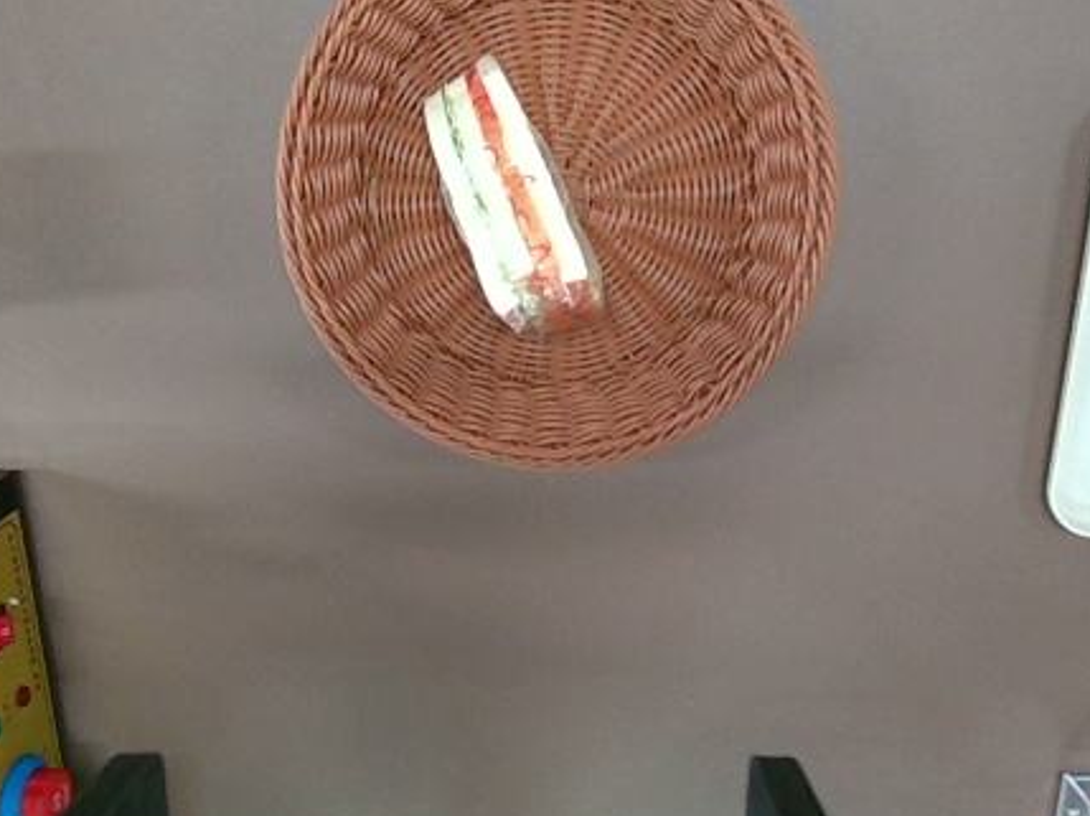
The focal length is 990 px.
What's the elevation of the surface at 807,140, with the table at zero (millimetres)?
57 millimetres
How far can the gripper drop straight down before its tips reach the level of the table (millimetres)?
448 millimetres
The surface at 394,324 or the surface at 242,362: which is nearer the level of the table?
the surface at 242,362
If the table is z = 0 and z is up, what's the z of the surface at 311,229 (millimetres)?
47 millimetres
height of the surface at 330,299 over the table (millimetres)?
48 millimetres
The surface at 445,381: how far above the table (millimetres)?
29 millimetres
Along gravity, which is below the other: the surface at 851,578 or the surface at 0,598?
the surface at 851,578
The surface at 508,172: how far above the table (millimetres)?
87 millimetres
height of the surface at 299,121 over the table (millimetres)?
56 millimetres
